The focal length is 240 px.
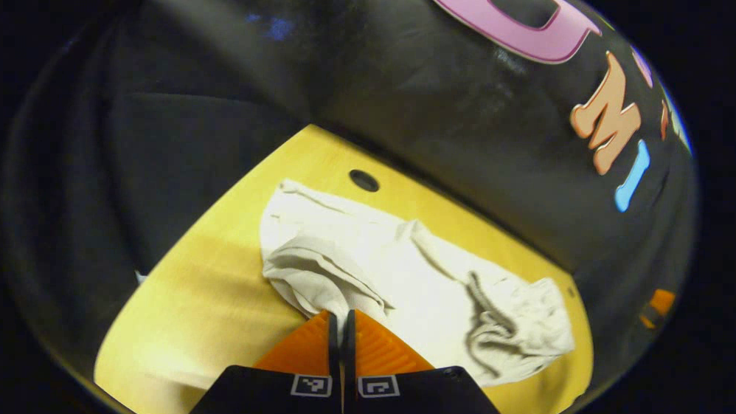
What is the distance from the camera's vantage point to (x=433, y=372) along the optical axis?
0.223 ft

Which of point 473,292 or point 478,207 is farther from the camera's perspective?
point 478,207

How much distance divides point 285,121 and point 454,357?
458 mm

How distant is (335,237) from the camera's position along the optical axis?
21.8cm

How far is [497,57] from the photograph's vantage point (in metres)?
0.26

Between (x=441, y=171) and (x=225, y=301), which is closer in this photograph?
(x=225, y=301)

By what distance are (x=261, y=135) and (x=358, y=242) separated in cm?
30.2

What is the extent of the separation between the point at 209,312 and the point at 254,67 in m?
0.39

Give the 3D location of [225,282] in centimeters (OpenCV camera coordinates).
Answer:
(-9.9, 6.0, 13.6)

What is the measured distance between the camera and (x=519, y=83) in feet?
0.92

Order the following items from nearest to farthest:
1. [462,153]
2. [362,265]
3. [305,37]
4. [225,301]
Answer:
[225,301]
[362,265]
[305,37]
[462,153]

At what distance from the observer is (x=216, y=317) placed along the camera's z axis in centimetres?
11.2

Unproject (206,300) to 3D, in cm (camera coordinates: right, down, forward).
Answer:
(-10.5, 7.1, 11.7)

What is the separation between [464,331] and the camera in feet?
0.61

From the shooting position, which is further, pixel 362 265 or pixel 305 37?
pixel 305 37

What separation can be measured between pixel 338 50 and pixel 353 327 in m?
0.40

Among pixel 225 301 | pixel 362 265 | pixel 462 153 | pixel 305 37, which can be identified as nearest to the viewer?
pixel 225 301

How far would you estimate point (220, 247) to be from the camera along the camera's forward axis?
15.5 centimetres

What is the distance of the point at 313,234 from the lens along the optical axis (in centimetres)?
20.9

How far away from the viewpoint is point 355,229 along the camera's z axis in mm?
239

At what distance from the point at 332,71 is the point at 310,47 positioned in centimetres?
6.4

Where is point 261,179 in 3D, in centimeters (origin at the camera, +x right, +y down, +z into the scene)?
(-11.7, -3.5, 24.0)

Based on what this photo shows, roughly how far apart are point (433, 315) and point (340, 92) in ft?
1.25
